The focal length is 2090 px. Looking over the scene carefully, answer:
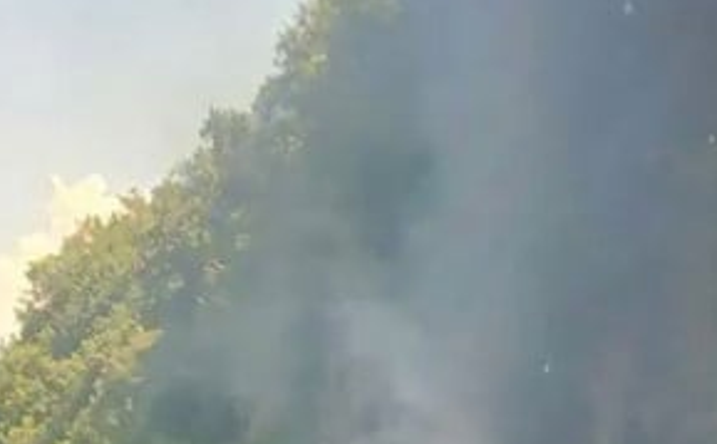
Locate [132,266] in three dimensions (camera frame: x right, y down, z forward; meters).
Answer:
(-1.63, 0.33, 15.29)

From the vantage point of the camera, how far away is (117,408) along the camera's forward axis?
1763 centimetres

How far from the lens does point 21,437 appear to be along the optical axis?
16.8 metres

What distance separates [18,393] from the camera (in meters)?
15.2

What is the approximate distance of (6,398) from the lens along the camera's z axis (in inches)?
594

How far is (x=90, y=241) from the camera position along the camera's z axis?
12927 millimetres

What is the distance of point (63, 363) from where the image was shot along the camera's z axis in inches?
604

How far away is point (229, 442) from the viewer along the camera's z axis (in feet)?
87.5

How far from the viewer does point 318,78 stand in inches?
754

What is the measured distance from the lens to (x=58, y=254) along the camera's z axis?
12701 mm
